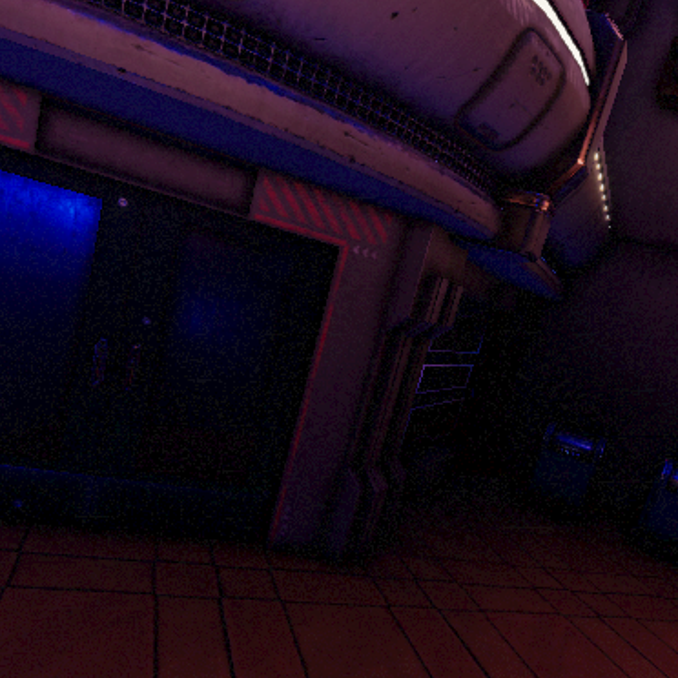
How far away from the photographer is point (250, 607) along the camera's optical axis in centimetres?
392

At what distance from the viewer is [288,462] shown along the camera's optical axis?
478cm

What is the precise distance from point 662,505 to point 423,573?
4.39 meters

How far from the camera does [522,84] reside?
3737 millimetres

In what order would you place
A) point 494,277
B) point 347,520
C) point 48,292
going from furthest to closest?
point 494,277
point 347,520
point 48,292

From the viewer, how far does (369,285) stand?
473 cm

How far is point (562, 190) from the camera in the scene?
4.77 m

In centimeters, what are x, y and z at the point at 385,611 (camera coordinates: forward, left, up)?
(428, -37, -213)

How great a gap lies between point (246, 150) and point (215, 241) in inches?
32.6

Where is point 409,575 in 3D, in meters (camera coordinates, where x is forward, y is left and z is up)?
(4.98, -0.64, -2.14)

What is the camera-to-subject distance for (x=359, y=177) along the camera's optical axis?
367cm

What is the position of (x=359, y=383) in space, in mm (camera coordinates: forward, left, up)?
(4837, -186, -398)

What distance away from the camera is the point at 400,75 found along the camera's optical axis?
344cm

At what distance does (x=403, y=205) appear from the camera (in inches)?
166

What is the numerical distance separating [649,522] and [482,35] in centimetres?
687

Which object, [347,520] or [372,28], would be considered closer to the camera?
[372,28]

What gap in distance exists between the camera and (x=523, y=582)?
213 inches

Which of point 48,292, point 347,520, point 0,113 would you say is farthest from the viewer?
point 347,520

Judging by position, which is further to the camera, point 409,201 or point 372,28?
point 409,201

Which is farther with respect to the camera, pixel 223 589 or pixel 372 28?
pixel 223 589

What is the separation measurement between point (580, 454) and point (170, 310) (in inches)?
244

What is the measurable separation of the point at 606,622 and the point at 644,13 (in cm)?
862

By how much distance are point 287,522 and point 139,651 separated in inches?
70.5
